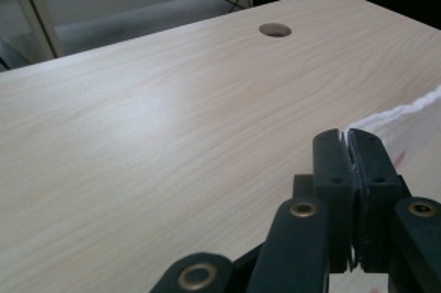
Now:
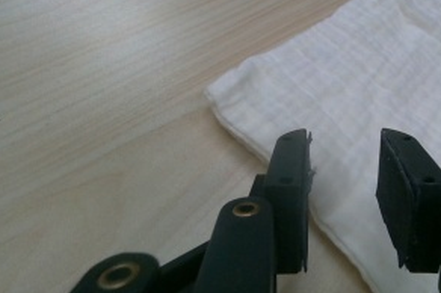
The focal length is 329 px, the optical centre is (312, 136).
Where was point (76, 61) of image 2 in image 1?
[171, 232]
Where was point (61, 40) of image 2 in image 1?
[160, 215]
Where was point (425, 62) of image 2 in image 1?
hidden
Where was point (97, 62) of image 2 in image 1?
[184, 232]
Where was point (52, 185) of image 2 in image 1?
out of view
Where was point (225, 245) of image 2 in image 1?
on the gripper
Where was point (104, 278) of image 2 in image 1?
on the gripper
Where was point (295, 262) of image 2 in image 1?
on the gripper
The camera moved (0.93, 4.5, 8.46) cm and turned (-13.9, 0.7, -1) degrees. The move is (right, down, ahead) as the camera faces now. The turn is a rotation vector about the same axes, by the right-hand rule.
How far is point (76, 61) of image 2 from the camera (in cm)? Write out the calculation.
Match in image 1: (171, 232)
Lens distortion: small
Corrected for the turn = (171, 232) rotated by (13.9, -0.7, 1) degrees = (171, 147)
Shift in x = 171 - 76 = 95 px
Pixels from centre = 171 - 312 = -141 px
Depth = (focal length · move right - pixels from centre · move ahead) / shift = (329 · 0.93 - (-141) · 8.46) / 95 = (305.97 - (-1192.86)) / 95 = 1498.83 / 95 = 15.8 cm
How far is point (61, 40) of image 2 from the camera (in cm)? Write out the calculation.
Match in image 1: (160, 215)
Lens distortion: small
Corrected for the turn = (160, 215) rotated by (13.9, -0.7, 1) degrees = (159, 131)
Shift in x = 159 - 61 = 98 px
Pixels from centre = 159 - 312 = -153 px
Depth = (focal length · move right - pixels from centre · move ahead) / shift = (329 · 0.93 - (-153) · 8.46) / 98 = (305.97 - (-1294.38)) / 98 = 1600.35 / 98 = 16.3 cm
